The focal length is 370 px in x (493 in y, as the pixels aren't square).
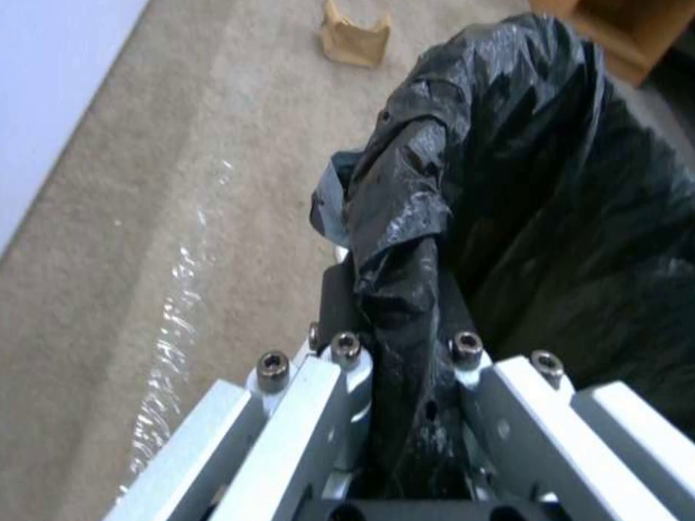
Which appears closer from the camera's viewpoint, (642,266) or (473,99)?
(473,99)

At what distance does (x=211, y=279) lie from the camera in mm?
511

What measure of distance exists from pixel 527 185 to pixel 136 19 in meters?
0.740

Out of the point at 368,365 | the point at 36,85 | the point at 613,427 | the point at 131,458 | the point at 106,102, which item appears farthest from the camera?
the point at 106,102

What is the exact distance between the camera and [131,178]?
0.540m

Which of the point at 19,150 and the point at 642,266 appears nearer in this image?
the point at 642,266

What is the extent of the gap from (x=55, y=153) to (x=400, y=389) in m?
0.584

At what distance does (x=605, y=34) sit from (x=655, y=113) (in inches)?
10.90

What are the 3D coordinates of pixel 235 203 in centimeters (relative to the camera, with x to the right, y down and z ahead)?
(-17.5, -6.7, 57.8)

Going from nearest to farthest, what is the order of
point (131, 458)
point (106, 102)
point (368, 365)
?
point (368, 365)
point (131, 458)
point (106, 102)

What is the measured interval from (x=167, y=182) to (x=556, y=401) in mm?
585

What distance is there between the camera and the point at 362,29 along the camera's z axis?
0.773 metres

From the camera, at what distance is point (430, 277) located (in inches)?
4.00

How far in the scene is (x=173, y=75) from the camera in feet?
2.150

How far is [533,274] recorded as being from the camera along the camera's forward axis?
7.87 inches

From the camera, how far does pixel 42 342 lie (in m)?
0.414

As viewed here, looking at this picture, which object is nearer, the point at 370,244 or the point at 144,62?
the point at 370,244

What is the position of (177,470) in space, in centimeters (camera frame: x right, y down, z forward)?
(-3.2, 3.0, 6.9)

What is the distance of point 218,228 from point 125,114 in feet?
0.713

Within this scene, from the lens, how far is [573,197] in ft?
0.593

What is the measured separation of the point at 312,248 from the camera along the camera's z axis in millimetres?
586

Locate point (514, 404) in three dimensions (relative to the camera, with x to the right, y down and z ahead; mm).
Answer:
(36, 24, 79)

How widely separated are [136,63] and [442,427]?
0.733m
